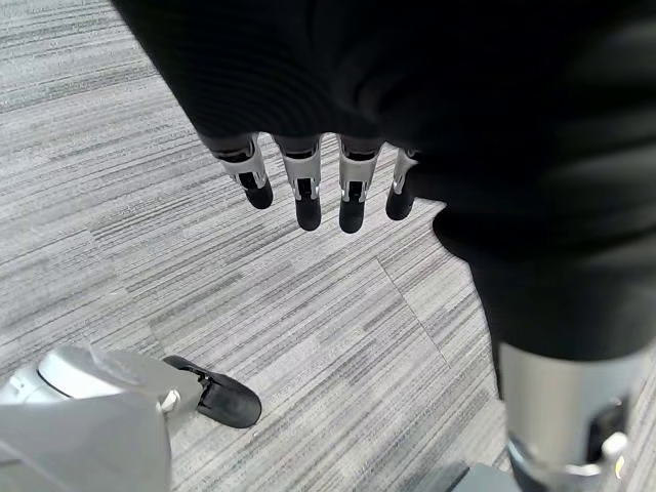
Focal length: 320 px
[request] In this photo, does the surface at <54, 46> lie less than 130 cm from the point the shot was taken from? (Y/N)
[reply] Y
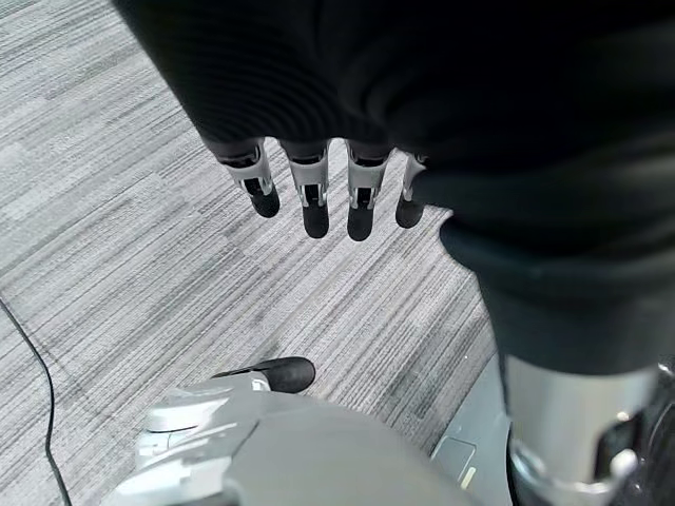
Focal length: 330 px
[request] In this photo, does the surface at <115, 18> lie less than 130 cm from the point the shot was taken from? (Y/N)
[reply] Y
